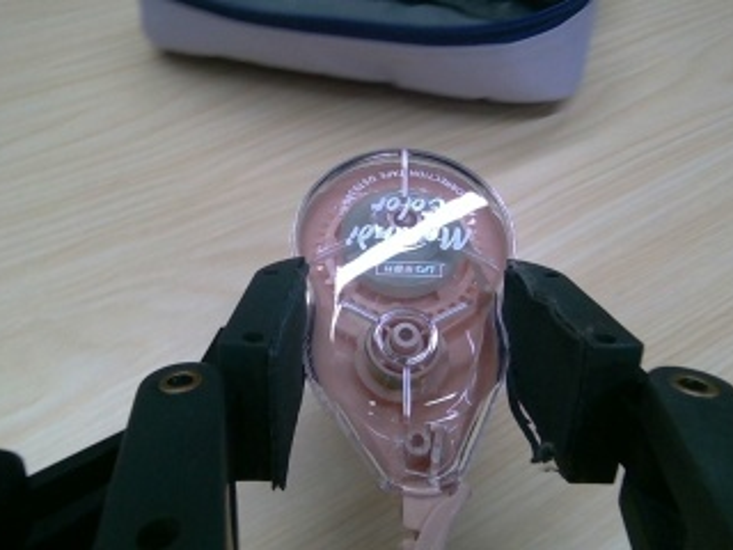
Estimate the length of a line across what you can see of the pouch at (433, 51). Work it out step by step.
True size: about 19.6 cm
Endpoints: (170, 51), (585, 51)
Size in pixels = 585 - 170 = 415 px
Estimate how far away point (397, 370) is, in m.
0.09
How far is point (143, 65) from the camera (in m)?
0.26
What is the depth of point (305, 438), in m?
0.14
